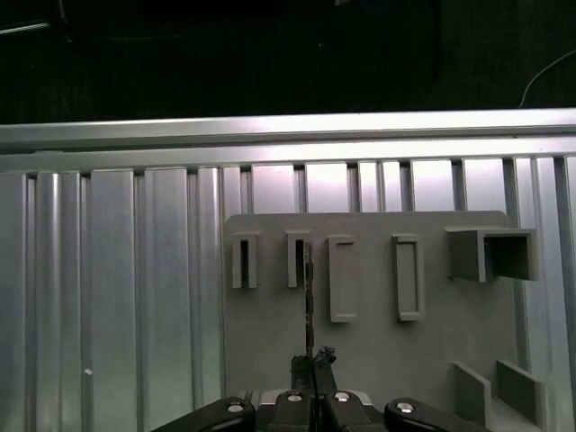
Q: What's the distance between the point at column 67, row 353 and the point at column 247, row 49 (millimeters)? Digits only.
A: 1003
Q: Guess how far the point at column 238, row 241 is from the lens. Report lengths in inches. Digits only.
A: 9
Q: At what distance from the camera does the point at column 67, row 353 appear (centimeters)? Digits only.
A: 25
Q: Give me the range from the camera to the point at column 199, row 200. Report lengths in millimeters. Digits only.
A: 260
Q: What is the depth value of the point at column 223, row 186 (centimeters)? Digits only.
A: 26
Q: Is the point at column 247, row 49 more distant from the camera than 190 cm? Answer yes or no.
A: no
